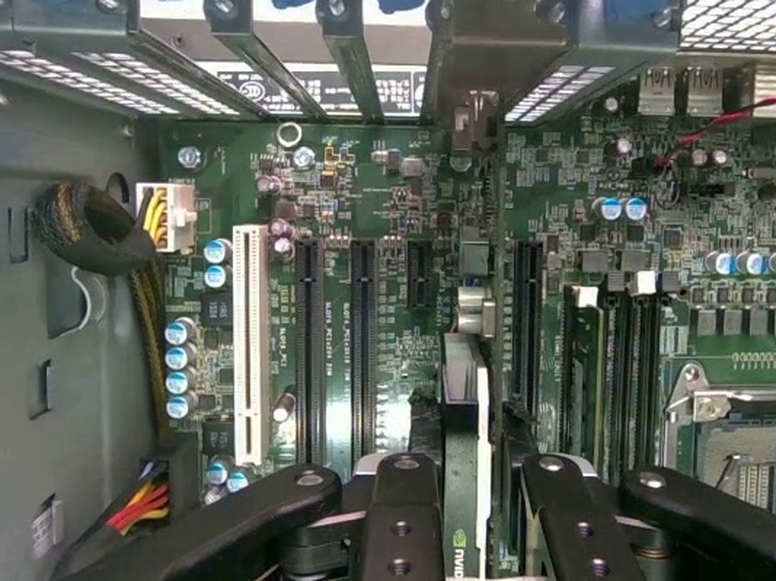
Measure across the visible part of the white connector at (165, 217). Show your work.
Actual size ≈ 2.3 cm
Opposite edges: (165, 184), (165, 252)
Apparent size = 252 - 184 = 68 px
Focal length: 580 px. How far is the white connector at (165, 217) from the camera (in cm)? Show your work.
Distance = focal length * actual size / apparent size = 580 * 2.3 / 68 = 19.6 cm
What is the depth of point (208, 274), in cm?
20.7
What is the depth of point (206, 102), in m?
0.176
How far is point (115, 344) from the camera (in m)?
0.192
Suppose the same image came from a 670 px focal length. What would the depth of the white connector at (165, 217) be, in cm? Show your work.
Distance = focal length * actual size / apparent size = 670 * 2.3 / 68 = 22.7 cm
